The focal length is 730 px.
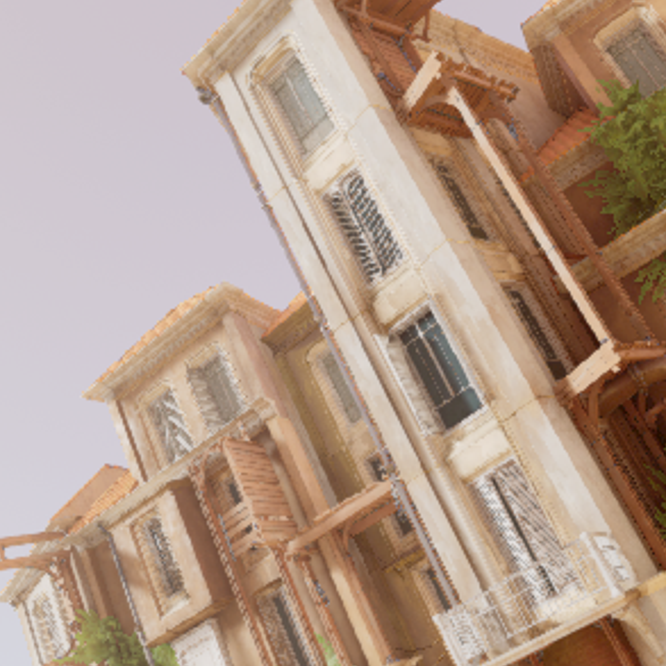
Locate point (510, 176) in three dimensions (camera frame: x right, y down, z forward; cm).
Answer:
(365, -309, 1511)

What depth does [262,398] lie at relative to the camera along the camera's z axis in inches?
835

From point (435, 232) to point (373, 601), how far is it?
1048 centimetres

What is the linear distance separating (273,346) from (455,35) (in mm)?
10634

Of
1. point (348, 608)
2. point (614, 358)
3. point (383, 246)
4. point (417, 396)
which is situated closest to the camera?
point (614, 358)

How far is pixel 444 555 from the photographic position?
13654mm

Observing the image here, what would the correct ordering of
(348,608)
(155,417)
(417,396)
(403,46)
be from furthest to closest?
1. (155,417)
2. (403,46)
3. (348,608)
4. (417,396)

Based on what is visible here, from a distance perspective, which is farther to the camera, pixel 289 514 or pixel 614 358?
pixel 289 514

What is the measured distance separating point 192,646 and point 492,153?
1587cm

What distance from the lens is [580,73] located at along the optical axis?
783 inches

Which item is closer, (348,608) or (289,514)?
(348,608)

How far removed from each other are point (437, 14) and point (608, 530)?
612 inches

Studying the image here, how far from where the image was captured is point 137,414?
80.2ft

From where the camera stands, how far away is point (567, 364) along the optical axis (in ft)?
51.0

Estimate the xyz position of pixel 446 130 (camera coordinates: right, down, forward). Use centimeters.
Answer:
(284, -474, 1836)

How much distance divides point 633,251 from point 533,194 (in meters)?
4.42

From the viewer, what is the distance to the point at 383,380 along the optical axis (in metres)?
15.5

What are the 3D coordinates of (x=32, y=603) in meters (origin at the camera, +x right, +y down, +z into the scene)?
(-10.80, 9.95, 26.86)

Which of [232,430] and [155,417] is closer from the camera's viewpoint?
[232,430]

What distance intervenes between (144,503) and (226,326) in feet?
19.6

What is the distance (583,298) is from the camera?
13589 mm

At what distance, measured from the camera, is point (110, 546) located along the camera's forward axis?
23.5m

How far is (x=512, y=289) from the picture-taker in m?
16.4
